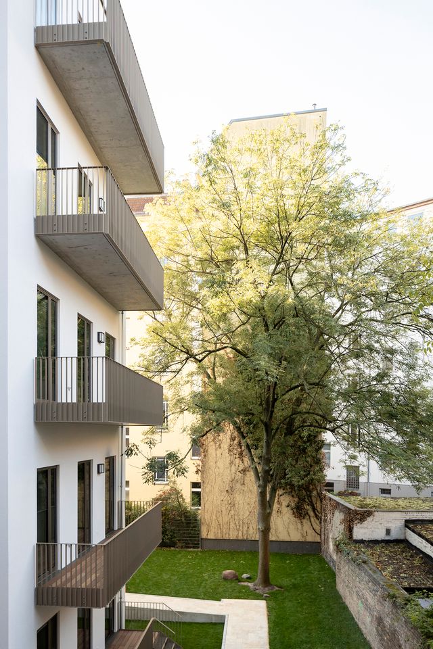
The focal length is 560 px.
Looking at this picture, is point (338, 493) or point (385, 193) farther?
point (338, 493)

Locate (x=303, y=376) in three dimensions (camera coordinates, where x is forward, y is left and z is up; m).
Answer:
(15.95, -2.46, -1.47)

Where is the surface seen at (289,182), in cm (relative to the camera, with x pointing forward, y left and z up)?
(1600, -207, 403)

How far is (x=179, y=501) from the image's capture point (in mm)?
23359

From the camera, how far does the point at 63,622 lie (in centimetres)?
900

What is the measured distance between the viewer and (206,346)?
19.8 meters

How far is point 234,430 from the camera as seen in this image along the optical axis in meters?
22.6

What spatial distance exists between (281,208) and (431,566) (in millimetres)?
10527

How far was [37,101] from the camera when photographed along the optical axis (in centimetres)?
822

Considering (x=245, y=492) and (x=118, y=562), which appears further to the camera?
(x=245, y=492)

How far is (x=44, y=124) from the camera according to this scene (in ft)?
28.7

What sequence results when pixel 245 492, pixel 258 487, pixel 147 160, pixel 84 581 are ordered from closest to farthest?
pixel 84 581
pixel 147 160
pixel 258 487
pixel 245 492

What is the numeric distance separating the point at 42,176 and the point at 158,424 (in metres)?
6.56

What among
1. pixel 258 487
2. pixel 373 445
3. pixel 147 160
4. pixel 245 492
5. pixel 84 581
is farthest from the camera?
pixel 245 492

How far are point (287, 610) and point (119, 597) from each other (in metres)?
5.51

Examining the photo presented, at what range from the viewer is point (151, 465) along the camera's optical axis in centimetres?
1889

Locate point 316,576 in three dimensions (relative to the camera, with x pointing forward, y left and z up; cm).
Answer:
(1895, -336, -848)

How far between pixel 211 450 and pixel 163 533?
3803mm

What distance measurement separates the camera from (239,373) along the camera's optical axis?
18094 mm

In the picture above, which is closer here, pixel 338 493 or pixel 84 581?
pixel 84 581

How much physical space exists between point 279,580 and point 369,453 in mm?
6722

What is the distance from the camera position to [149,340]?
1895cm

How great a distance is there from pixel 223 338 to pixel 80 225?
12.0m
